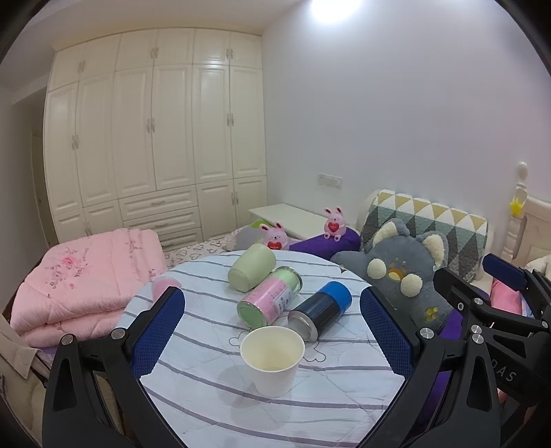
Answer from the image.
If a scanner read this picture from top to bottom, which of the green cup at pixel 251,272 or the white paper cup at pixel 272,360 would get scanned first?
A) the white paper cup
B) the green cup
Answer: B
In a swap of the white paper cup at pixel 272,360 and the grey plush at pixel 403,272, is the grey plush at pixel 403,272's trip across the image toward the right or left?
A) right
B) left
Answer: B
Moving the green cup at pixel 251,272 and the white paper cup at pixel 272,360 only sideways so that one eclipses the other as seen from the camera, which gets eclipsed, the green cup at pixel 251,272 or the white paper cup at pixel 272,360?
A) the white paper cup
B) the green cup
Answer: B
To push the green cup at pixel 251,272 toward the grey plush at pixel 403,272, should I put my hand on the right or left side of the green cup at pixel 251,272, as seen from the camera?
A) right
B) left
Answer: B
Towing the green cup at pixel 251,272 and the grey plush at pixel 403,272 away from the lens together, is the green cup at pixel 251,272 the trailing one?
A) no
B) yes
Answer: B
